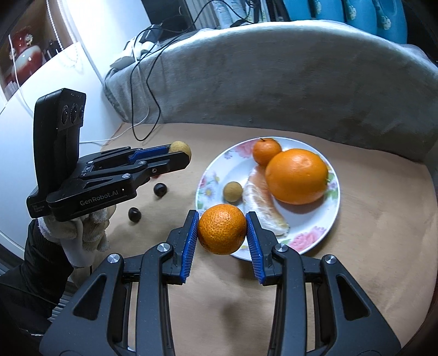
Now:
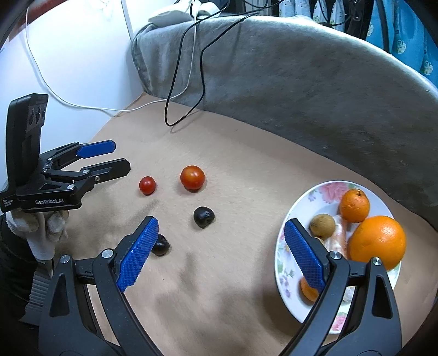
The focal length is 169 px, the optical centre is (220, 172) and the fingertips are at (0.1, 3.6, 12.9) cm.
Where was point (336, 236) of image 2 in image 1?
[249, 178]
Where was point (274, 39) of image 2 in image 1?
[180, 59]
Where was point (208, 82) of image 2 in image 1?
[159, 102]
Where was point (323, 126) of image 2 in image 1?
[237, 104]
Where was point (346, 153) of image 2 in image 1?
[269, 117]
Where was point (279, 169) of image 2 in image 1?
[213, 147]
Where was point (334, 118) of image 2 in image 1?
[240, 95]
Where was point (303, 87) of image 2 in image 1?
[211, 82]
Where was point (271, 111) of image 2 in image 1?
[202, 108]
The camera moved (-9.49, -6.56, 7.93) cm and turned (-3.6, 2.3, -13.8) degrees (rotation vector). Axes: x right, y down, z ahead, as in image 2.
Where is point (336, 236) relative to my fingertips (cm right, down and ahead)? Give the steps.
Same point in image 1: (249, 178)
Lens distortion: too large to triangulate
Depth ≈ 13.8 cm
Right of the camera ≈ 12.3 cm
Down from the camera ≈ 6.7 cm
From the fingertips = (right, down, depth) - fingertips = (12.3, 6.7, 13.8) - (0.1, 3.6, 12.9) = (12.2, 3.1, 0.9) cm
Is that point where the fingertips would close? no
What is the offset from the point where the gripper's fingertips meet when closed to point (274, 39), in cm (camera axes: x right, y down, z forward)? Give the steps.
Same point in image 1: (180, 59)
Lens distortion: too large to triangulate
Depth ≈ 15.2 cm
Right of the camera ≈ 6.8 cm
Down from the camera ≈ -16.6 cm
From the fingertips = (right, down, depth) - fingertips = (6.8, -16.6, 15.2) - (0.1, 3.6, 12.9) = (6.7, -20.2, 2.3) cm
Is that point where the fingertips would close? no
